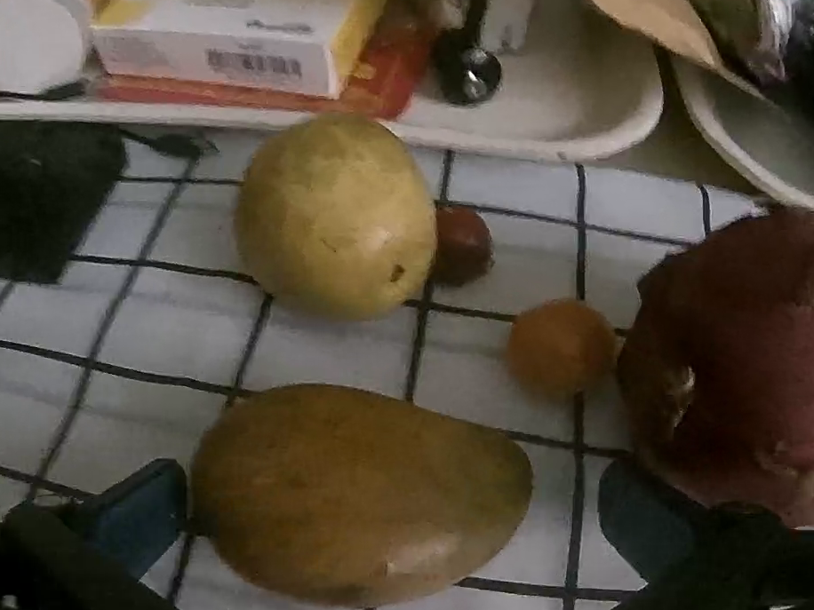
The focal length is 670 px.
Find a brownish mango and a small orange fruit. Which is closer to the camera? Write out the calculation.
Brownish mango: at (358, 492), depth: about 12.2 cm
Small orange fruit: at (560, 347), depth: about 16.4 cm
Comparison: 12.2 < 16.4
Answer: brownish mango
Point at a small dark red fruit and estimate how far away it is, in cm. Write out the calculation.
Pixel: (461, 244)
Opposite edges: (460, 286), (467, 207)
Size in the image = sqrt((467 - 460)^2 + (286 - 207)^2) = 79 px
Actual size: about 2.3 cm
Distance from the camera = focal length * actual size / size in the image = 670 * 2.3 / 79 = 19.5 cm
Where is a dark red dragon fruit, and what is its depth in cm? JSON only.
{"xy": [780, 368], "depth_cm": 11.1}
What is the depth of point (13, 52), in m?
0.221
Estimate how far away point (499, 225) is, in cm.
20.8
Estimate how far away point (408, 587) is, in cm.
12.2
